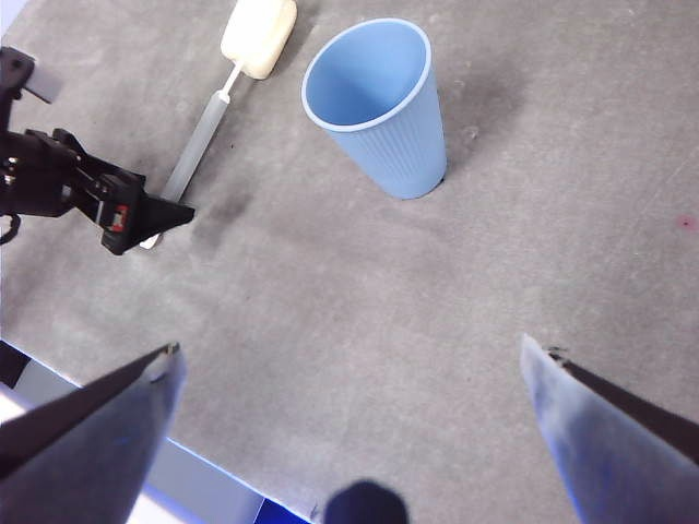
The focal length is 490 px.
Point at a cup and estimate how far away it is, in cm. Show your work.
Position in the image: (377, 104)
Endpoints: (358, 24), (385, 191)
Span in pixels = √((385 - 358)² + (191 - 24)²) = 169 px
Actual span ≈ 11.4 cm
Distance = focal length × actual span / span in pixels = 490 × 11.4 / 169 = 33.1 cm
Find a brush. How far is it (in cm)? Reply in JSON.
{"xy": [202, 137], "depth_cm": 47.9}
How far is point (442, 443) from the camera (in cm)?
8.2
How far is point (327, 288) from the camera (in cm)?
37.7
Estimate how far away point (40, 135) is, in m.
0.350
